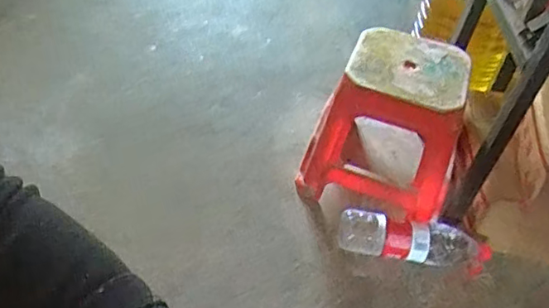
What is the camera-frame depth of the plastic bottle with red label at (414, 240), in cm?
124.6
